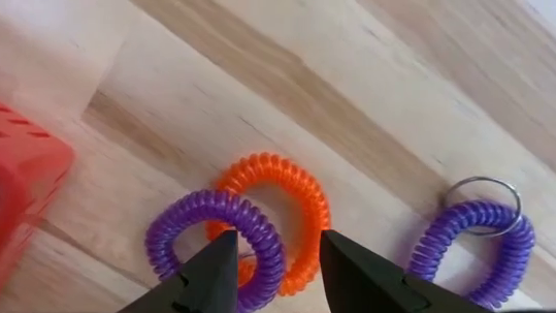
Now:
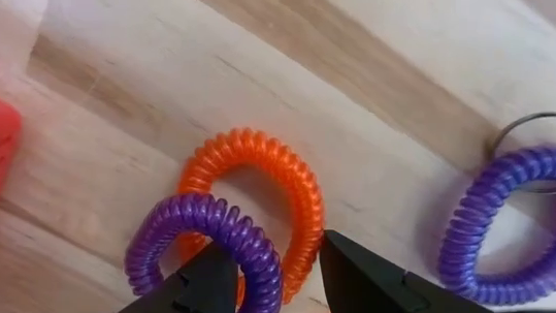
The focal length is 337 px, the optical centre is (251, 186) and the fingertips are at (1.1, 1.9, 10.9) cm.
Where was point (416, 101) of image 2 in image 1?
[389, 161]
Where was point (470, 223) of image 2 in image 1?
[427, 257]
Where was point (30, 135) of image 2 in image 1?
[78, 168]
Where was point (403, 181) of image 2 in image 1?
[377, 221]
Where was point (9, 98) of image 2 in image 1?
[66, 138]
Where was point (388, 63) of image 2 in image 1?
[369, 131]
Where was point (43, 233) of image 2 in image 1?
[74, 251]
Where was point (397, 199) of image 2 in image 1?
[372, 235]
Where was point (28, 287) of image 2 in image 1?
[51, 296]
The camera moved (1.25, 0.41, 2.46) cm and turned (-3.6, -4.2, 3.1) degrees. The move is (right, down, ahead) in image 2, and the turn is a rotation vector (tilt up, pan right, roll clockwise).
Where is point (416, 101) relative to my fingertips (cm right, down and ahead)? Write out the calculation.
In image 1: (389, 161)
Lens distortion: small
Without the rotation = (389, 161) rotated by (3.6, 4.2, -3.1) degrees = (418, 130)
Shift in y = 130 - 101 = 29 px
Pixels from centre = 130 - 186 = -56 px
Depth = (focal length × move down - pixels from centre × move ahead) / shift = (337 × 0.41 - (-56) × 2.46) / 29 = (138.17 - (-137.76)) / 29 = 275.93 / 29 = 9.5 cm
Right of the camera = (x - centre x) × depth / focal length = (416 - 251) × 9.5 / 337 = 4.7 cm
Down from the camera = (y - centre y) × depth / focal length = (101 - 186) × 9.5 / 337 = -2.4 cm
Offset = (right, down, depth) - fingertips = (4.7, -2.4, 9.5) - (1.1, 1.9, 10.9) = (3.6, -4.3, -1.4) cm
Between the fingers? no
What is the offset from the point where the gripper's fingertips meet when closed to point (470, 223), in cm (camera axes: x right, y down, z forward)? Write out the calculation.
In image 1: (427, 257)
Lens distortion: small
Without the rotation = (427, 257) rotated by (3.6, 4.2, -3.1) degrees = (461, 227)
Shift in x = 461 - 470 = -9 px, too small to triangulate
Depth ≈ 10.0 cm
Right of the camera = (x - centre x) × depth / focal length = (470 - 251) × 10.0 / 337 = 6.5 cm
Down from the camera = (y - centre y) × depth / focal length = (223 - 186) × 10.0 / 337 = 1.1 cm
Offset = (right, down, depth) - fingertips = (6.5, 1.1, 10.0) - (1.1, 1.9, 10.9) = (5.4, -0.8, -0.9) cm
Between the fingers? no
